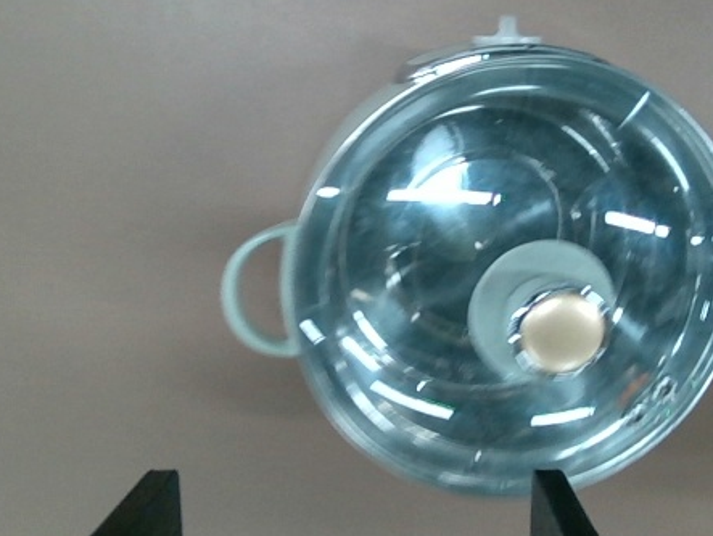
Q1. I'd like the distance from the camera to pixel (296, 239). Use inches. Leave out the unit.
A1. 12.0

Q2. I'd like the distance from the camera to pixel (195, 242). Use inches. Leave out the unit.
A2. 17.2

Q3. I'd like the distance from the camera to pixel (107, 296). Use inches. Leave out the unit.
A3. 17.5

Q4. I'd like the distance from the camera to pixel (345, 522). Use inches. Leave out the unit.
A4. 19.3

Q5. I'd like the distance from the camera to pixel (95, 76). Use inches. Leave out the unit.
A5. 16.1

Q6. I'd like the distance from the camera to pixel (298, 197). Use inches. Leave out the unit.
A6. 16.9

